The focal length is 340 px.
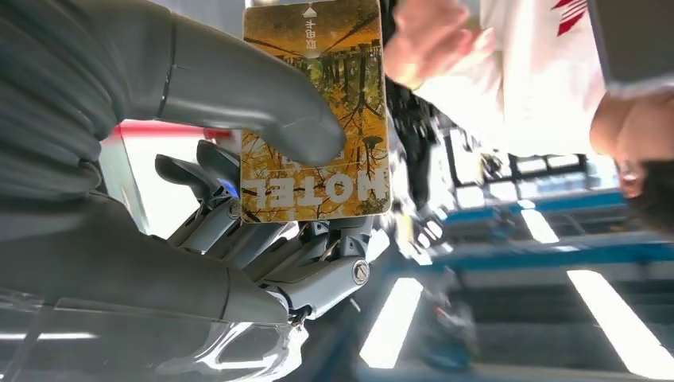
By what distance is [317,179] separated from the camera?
121mm

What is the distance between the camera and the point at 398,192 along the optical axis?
5.600ft
